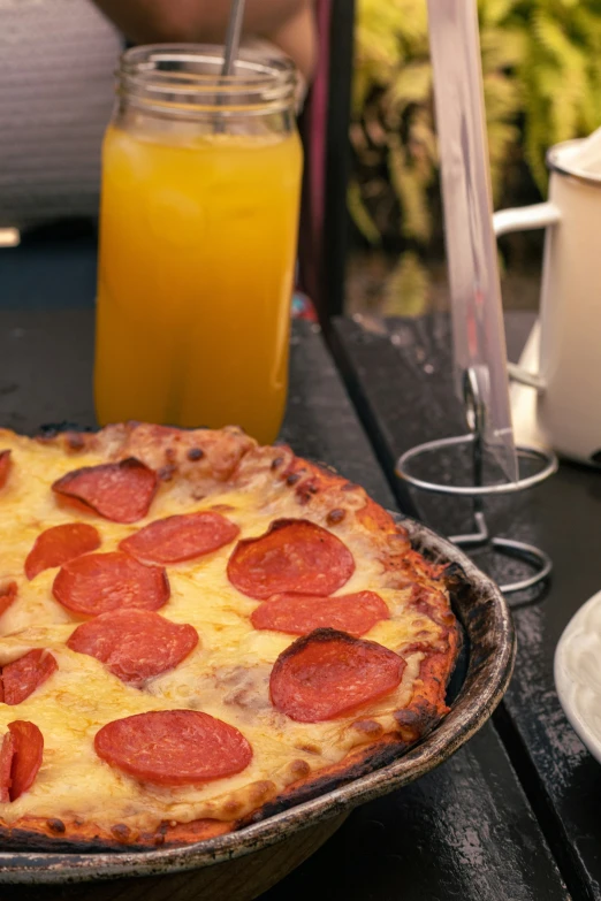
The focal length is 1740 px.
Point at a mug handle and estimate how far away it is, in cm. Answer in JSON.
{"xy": [525, 223], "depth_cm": 74.9}
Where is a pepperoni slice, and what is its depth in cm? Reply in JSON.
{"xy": [174, 747], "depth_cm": 51.9}
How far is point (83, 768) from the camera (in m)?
0.51
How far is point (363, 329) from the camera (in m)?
0.94
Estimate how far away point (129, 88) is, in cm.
72.5
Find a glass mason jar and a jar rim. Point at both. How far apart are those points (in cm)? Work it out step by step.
Glass mason jar: at (198, 242), depth ≈ 74.6 cm
Jar rim: at (205, 78), depth ≈ 71.3 cm
Gap in the image plane ≈ 6.3 cm
Depth gap = 74.6 - 71.3 = 3.3 cm
Distance = sqrt(gap in the image plane^2 + depth gap^2) = sqrt(6.3^2 + 3.3^2) = 7.1 cm
